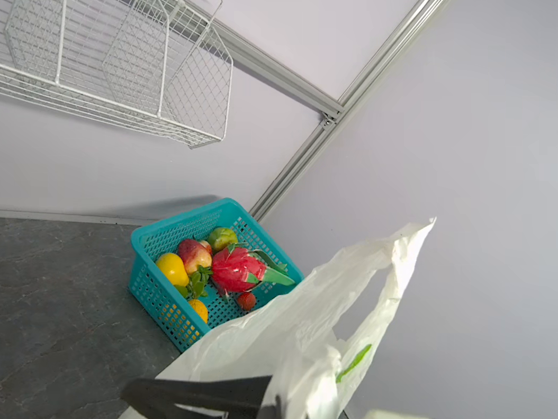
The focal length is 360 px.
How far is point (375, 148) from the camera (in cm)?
85.3
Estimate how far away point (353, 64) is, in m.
0.813
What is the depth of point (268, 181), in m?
0.978
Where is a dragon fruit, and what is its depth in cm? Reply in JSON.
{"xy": [241, 268], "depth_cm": 71.9}
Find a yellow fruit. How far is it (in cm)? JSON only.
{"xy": [174, 263], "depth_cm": 64.6}
